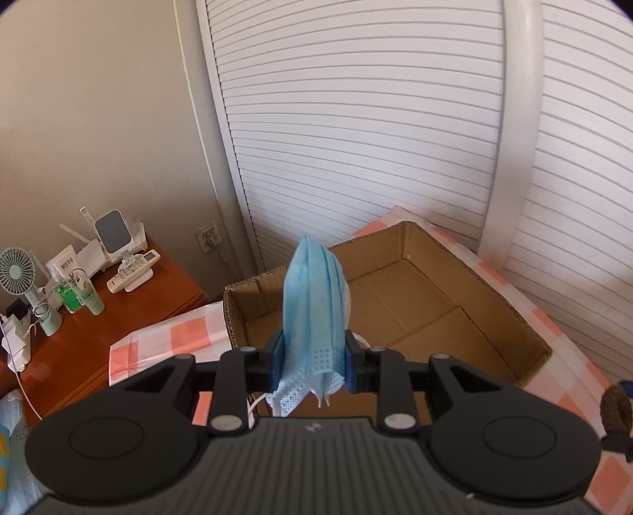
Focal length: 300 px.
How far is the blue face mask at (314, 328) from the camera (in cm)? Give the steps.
Physical size ≈ 3.0 cm
Edges: (282, 324), (345, 333)
Size in pixels = √((345 - 282)² + (333 - 324)²) = 64 px
Depth = focal length × physical size / size in pixels = 300 × 3.0 / 64 = 14.1 cm
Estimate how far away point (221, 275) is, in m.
1.081
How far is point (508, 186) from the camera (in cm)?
32.9
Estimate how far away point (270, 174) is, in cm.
77.6
